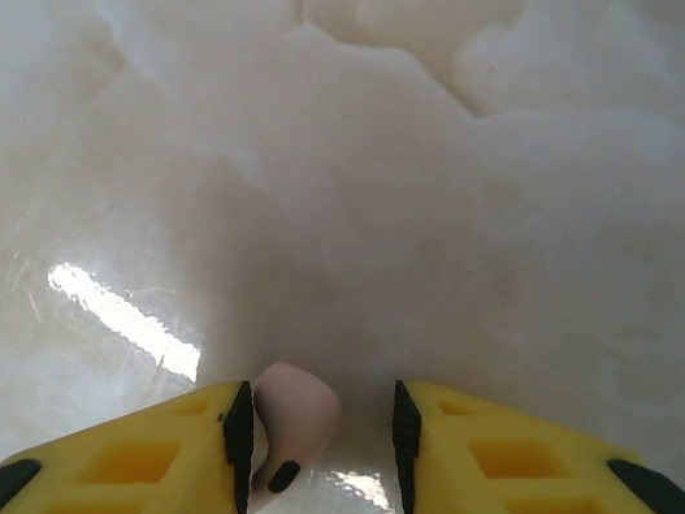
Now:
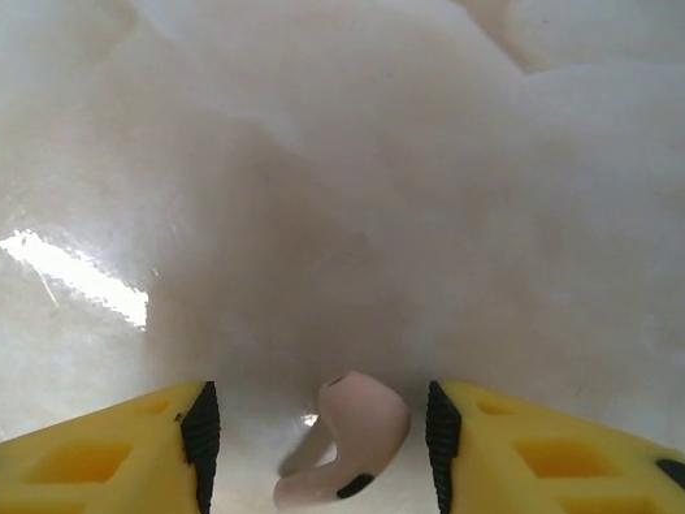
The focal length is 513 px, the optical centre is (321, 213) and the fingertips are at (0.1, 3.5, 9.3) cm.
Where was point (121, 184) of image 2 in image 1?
[104, 210]
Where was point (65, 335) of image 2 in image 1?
[46, 349]
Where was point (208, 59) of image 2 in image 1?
[184, 100]
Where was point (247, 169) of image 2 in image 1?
[215, 201]
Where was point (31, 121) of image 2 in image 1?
[30, 152]
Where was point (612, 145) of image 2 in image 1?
[560, 186]
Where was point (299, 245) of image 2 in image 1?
[260, 272]
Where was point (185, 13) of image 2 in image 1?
[165, 59]
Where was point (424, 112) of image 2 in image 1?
[377, 151]
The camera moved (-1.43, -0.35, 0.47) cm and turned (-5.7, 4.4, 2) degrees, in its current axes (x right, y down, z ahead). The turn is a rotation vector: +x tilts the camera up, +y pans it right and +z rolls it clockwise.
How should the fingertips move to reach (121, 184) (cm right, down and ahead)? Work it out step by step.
In image 1: (104, 210)
Lens distortion: small
Corrected for the turn = (104, 210) rotated by (5.7, -4.4, -2) degrees = (54, 166)
Parallax in x = 54 - 121 = -67 px
Pixels from centre = 54 - 321 = -267 px
Depth = (focal length * move right - pixels from centre * move ahead) / parallax = (513 * (-1.43) - (-267) * 0.47) / (-67) = (-733.59 - (-125.49)) / (-67) = -608.1 / (-67) = 9.1 cm
Right of the camera = (x - centre x) * depth / focal length = (121 - 321) * 9.1 / 513 = -3.5 cm
Down from the camera = (y - centre y) * depth / focal length = (184 - 213) * 9.1 / 513 = -0.5 cm
From the fingertips = (right, down, depth) - fingertips = (-3.5, -0.5, 9.1) - (0.1, 3.5, 9.3) = (-3.6, -4.0, -0.2) cm
If I closed now, would that point be between the fingertips? no
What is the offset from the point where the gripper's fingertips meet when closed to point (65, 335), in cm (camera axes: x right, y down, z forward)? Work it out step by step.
In image 1: (46, 349)
Lens distortion: small
Corrected for the turn = (46, 349) rotated by (5.7, -4.4, -2) degrees = (4, 311)
Parallax in x = 4 - 65 = -61 px
Pixels from centre = 4 - 321 = -317 px
Depth = (focal length * move right - pixels from centre * move ahead) / parallax = (513 * (-1.43) - (-317) * 0.47) / (-61) = (-733.59 - (-148.99)) / (-61) = -584.6 / (-61) = 9.6 cm
Right of the camera = (x - centre x) * depth / focal length = (65 - 321) * 9.6 / 513 = -4.8 cm
Down from the camera = (y - centre y) * depth / focal length = (335 - 213) * 9.6 / 513 = 2.3 cm
From the fingertips = (right, down, depth) - fingertips = (-4.8, 2.3, 9.6) - (0.1, 3.5, 9.3) = (-4.9, -1.2, 0.3) cm
If I closed now, would that point be between the fingertips? maybe
